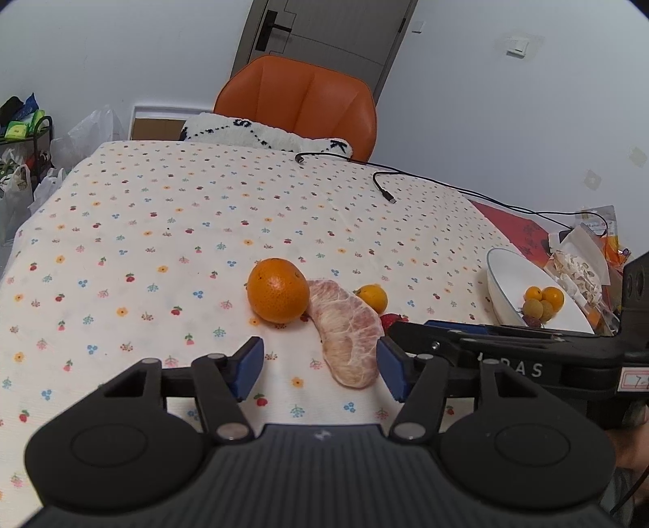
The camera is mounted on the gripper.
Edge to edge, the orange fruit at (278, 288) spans 0.04 metres.
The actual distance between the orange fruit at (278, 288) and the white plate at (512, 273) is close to 0.33 metres.
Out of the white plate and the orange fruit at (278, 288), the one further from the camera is the white plate.
